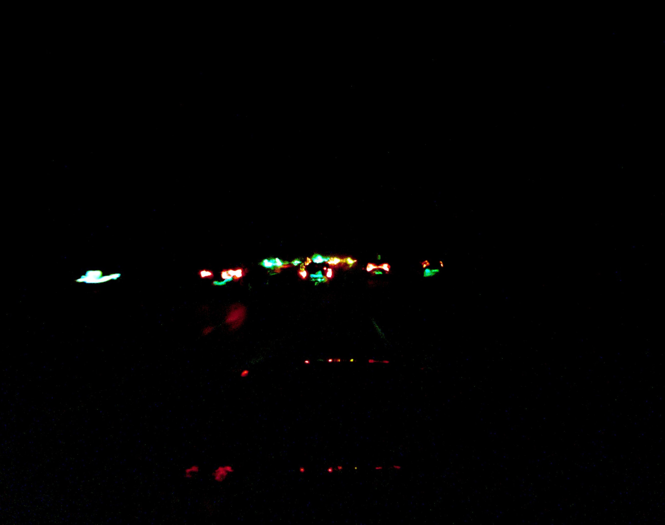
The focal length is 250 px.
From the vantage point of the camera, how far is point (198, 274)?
28.3ft

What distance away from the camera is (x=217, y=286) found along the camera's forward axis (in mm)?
8629

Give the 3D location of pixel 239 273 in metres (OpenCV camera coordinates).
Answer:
(-3.51, 0.46, 8.97)

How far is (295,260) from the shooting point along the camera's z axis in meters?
11.4

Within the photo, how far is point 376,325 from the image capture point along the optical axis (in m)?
5.52

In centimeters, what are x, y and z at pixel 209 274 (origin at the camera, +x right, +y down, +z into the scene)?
(-444, 47, 869)

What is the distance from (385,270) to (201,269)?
475 inches

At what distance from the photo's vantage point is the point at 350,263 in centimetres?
6793

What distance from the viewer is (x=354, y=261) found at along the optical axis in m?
68.1

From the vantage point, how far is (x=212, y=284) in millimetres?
8632

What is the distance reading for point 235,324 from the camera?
587 cm

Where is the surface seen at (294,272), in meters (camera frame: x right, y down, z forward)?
(-1.99, 0.53, 11.54)

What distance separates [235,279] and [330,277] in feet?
14.0

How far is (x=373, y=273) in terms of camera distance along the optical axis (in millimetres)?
17478

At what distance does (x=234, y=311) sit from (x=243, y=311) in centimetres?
25
